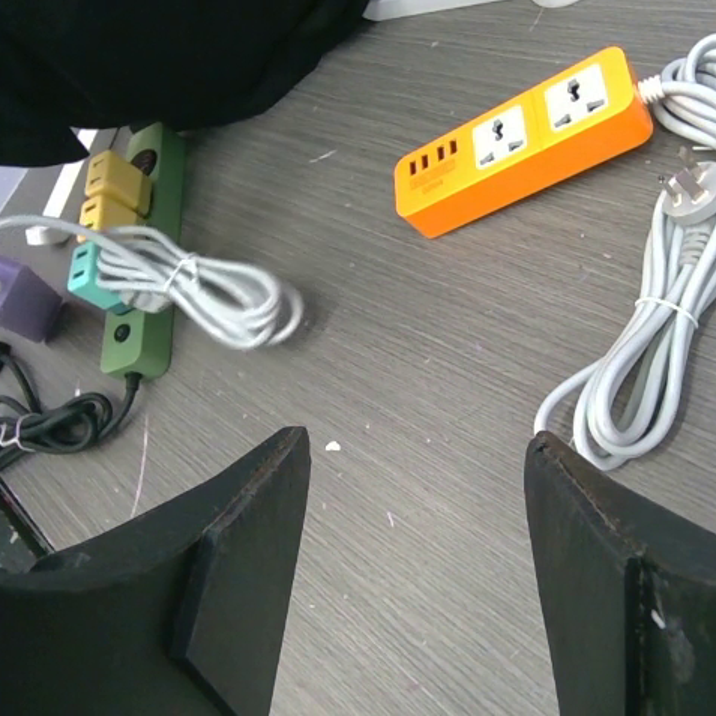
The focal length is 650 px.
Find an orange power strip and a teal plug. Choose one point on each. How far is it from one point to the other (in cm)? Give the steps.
Orange power strip: at (559, 129), depth: about 36.3 cm
Teal plug: at (81, 284), depth: about 47.1 cm
Gap across the image: about 33.4 cm
Depth gap = 47.1 - 36.3 = 10.8 cm
Distance = sqrt(gap across the image^2 + depth gap^2) = sqrt(33.4^2 + 10.8^2) = 35.1 cm
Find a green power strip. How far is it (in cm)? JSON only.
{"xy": [140, 332], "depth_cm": 49.7}
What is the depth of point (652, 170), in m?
0.379
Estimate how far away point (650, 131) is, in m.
0.360
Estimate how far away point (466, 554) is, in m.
0.350
